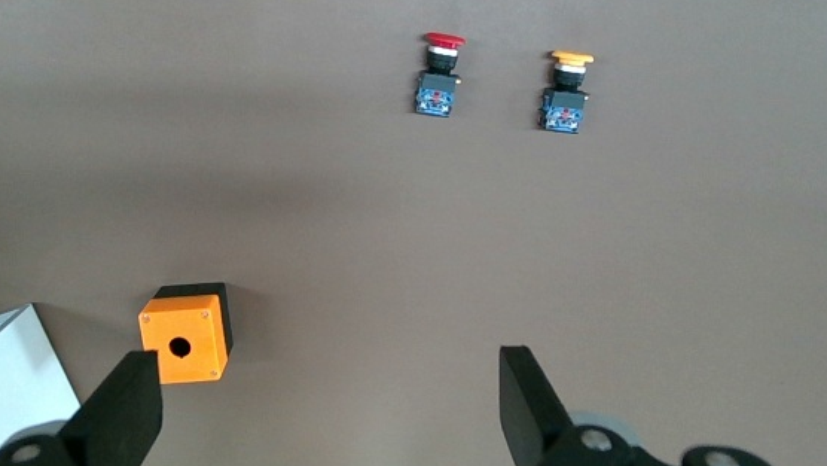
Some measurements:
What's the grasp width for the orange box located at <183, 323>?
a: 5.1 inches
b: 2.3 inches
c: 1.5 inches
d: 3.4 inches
d
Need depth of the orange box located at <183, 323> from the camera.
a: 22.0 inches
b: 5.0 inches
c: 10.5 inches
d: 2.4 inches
a
